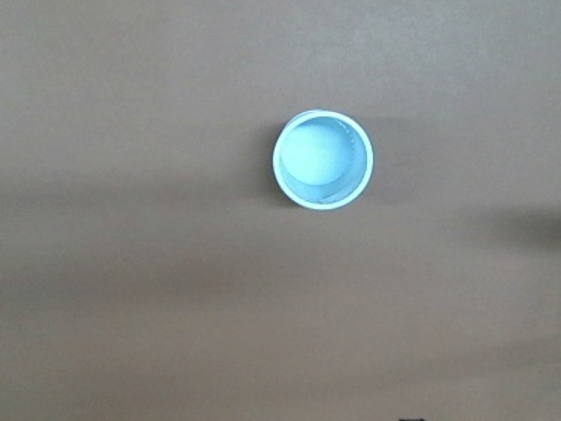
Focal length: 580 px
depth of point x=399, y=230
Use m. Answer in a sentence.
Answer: The distance between the lens and point x=399, y=230 is 0.64 m.
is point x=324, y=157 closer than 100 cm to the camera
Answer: yes
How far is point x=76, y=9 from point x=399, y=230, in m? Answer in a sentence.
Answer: Point x=76, y=9 and point x=399, y=230 sit about 0.41 m from each other.
